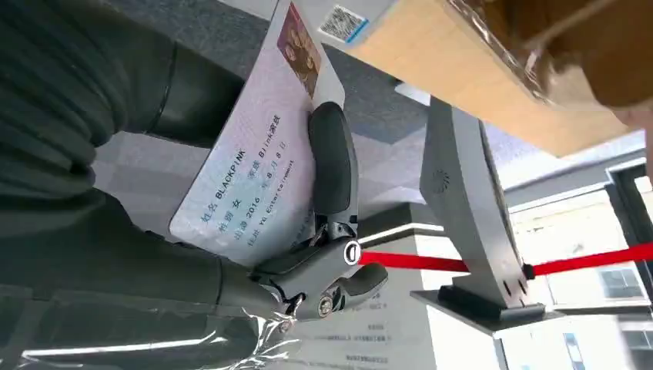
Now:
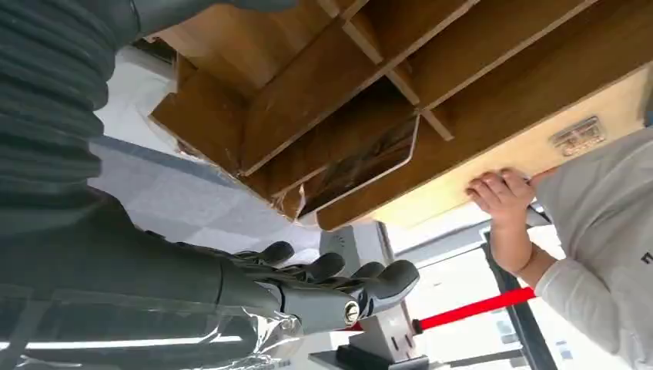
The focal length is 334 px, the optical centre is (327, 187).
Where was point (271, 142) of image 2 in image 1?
out of view
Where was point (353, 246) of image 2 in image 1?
[460, 183]
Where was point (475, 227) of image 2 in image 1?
[601, 165]
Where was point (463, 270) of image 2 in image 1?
[581, 214]
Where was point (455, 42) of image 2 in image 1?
out of view
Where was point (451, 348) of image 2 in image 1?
[554, 296]
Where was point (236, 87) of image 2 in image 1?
out of view
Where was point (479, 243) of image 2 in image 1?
[603, 184]
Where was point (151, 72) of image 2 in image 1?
out of view
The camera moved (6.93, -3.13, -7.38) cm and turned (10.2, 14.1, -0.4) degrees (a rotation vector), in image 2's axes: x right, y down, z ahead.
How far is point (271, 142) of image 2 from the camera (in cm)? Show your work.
Same point in image 1: out of view, so can't triangulate
Estimated depth ~ 18.5 cm
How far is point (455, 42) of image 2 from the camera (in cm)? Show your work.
Same point in image 1: out of view, so can't triangulate
Estimated depth ~ 15.1 cm
